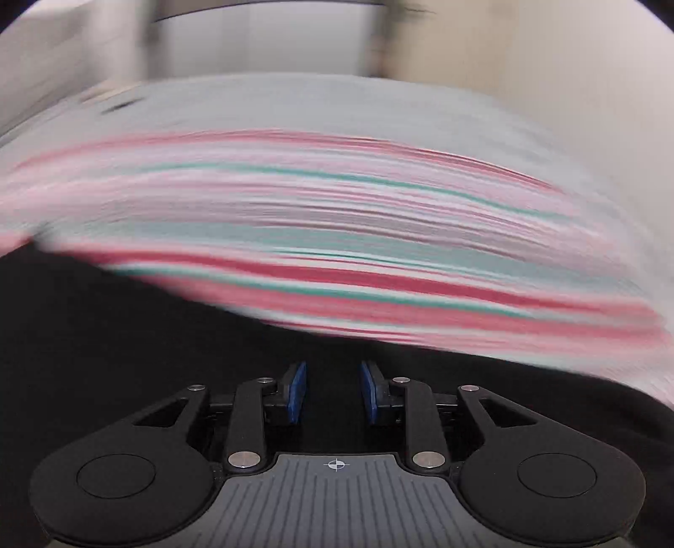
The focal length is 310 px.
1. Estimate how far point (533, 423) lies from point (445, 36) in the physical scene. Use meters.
Looks like 2.296 meters.
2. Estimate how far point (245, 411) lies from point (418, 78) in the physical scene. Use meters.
Looks like 2.221 meters.
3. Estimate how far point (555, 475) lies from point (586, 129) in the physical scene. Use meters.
Looks like 1.562 meters.
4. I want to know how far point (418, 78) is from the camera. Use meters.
It's 1.693 meters away.
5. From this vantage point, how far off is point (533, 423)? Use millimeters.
Point (533, 423) sits about 66 millimeters away.
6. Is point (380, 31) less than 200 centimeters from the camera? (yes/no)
Yes
